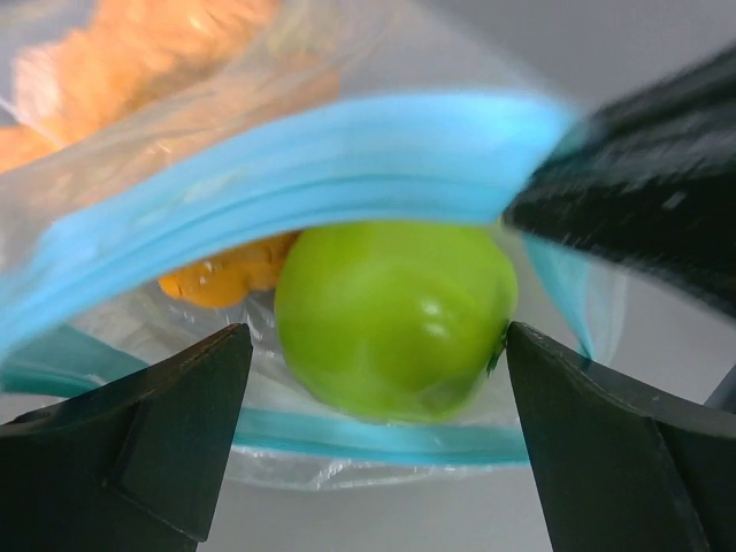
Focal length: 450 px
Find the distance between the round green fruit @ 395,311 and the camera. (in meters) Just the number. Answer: 0.120
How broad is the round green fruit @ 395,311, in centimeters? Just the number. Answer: 6.8
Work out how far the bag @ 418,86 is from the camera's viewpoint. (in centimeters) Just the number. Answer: 20.4
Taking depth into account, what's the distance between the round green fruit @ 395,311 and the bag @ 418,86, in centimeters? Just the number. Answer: 12.8
